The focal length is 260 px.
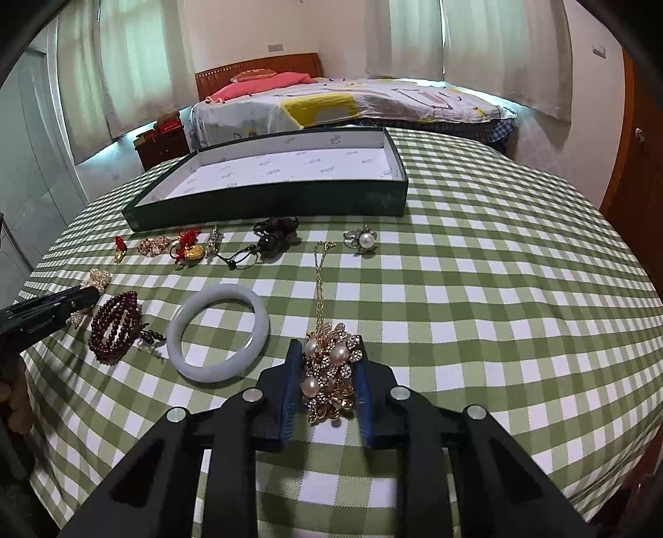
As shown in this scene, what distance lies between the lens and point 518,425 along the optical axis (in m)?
0.086

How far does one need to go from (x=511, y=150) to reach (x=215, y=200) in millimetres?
1761

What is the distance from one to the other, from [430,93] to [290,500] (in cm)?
135.6

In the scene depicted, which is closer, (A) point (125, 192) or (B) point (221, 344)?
(B) point (221, 344)

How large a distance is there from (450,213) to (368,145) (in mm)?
206

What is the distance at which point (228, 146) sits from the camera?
371 millimetres

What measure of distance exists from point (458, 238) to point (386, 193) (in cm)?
7.1

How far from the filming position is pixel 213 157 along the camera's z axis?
1.263 ft

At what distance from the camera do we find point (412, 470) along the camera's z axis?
0.044m

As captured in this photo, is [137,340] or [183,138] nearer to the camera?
[137,340]

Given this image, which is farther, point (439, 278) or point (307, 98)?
point (307, 98)

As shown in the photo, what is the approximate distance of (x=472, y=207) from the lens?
0.223 m

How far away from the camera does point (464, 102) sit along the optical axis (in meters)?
0.871

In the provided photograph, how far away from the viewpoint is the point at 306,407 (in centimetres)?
10.7

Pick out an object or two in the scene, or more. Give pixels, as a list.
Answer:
- pearl flower ring (362, 240)
- jade bangle (217, 330)

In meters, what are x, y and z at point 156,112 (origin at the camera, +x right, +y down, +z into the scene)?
(-1.549, -1.586, 1.546)

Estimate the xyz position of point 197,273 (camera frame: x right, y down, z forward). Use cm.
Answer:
(-10.4, -0.9, 19.0)

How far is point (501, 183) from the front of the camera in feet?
0.879
